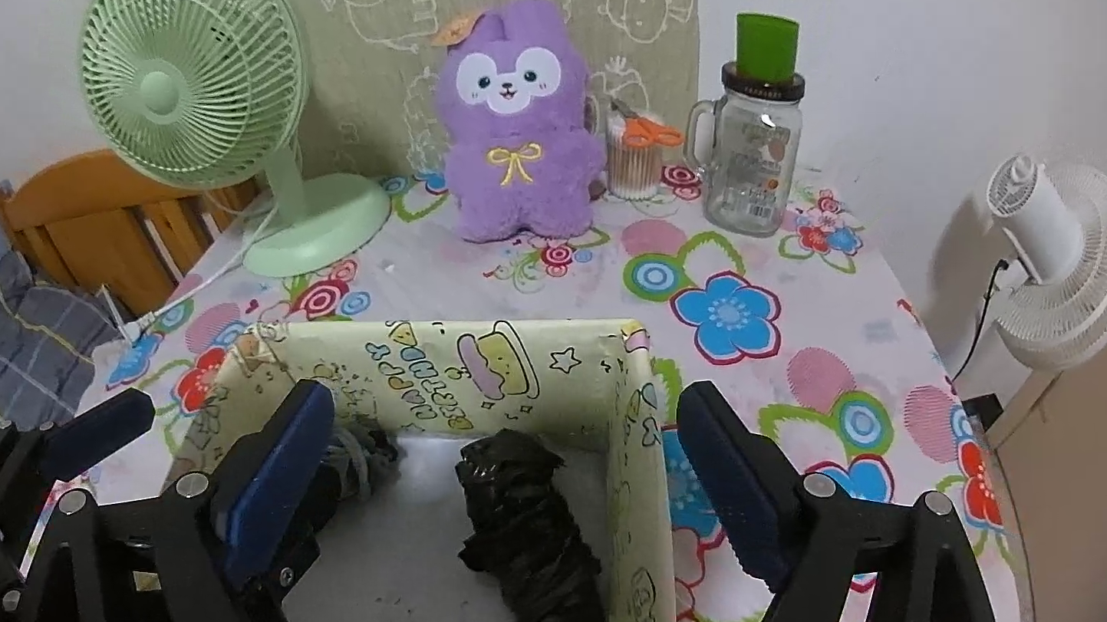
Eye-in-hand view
**If x-coordinates increased from the right edge toward the left edge, would the green cap seen at (766, 38) have a lower x-coordinate than the purple plush toy seen at (522, 162)?
(A) no
(B) yes**
B

**A mislabeled point sits on the green cap seen at (766, 38) although it was supposed to mark the green desk fan seen at (194, 45). Is the mistake an offset to the right or left?
(A) right
(B) left**
A

**If a slot were cut just big enough for the purple plush toy seen at (522, 162) to pass through lying flat, could the green cap seen at (766, 38) also pass through it?
(A) yes
(B) no**
A

**The arm nudges the green desk fan seen at (194, 45) directly toward the purple plush toy seen at (522, 162). In which image direction does the green desk fan seen at (194, 45) move, right or left?
(A) left
(B) right**
B

**Switching sharp focus from the green desk fan seen at (194, 45) to the purple plush toy seen at (522, 162), should the focus distance move nearer or farther?
(A) farther
(B) nearer**
A

**Should the photographer's focus distance for the green desk fan seen at (194, 45) be set farther or nearer compared with that for the purple plush toy seen at (522, 162)?
(A) nearer
(B) farther**
A

